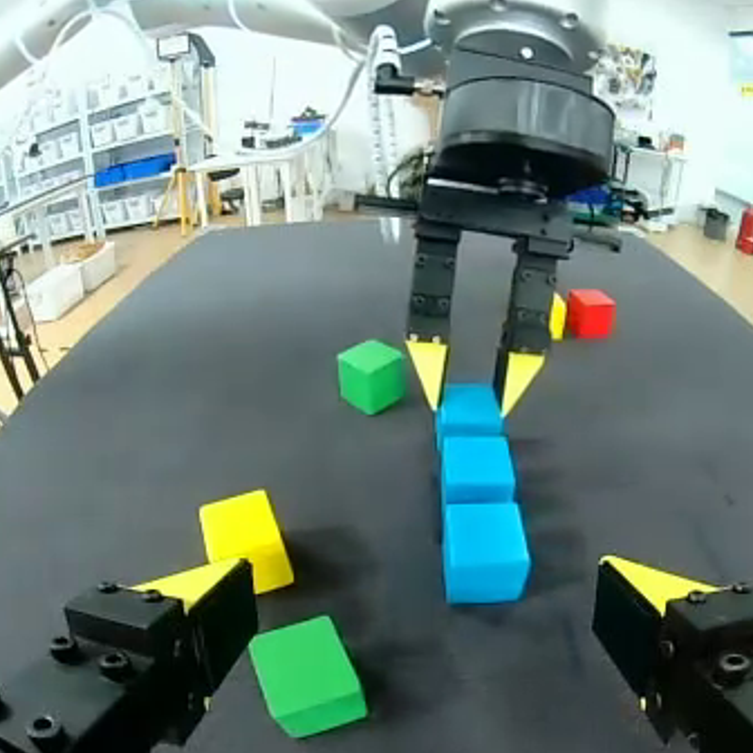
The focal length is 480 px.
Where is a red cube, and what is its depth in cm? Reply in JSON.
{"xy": [590, 308], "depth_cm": 36.0}
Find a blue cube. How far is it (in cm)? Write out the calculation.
Pixel: (485, 547)
Opposite edges: (445, 555), (528, 551)
Span in pixels = sqrt((528 - 445)^2 + (555 - 551)^2) = 83 px
Real span ≈ 3.1 cm
Distance from the camera = focal length * real span / span in pixels = 480 * 3.1 / 83 = 17.9 cm
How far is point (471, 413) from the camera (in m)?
0.238
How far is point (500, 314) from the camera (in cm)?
40.0
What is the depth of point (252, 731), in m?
0.127
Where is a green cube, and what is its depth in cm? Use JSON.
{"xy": [305, 673], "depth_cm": 12.3}
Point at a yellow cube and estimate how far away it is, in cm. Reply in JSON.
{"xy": [240, 527], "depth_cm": 16.7}
